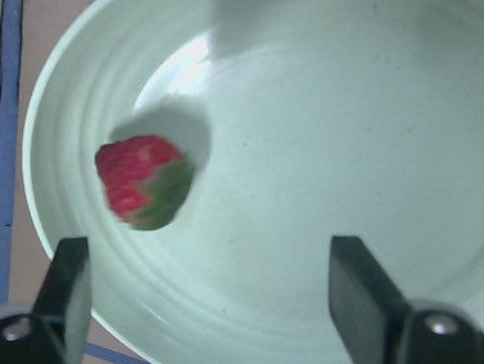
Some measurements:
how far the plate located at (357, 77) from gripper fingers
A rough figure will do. Roughly 0.08 metres.
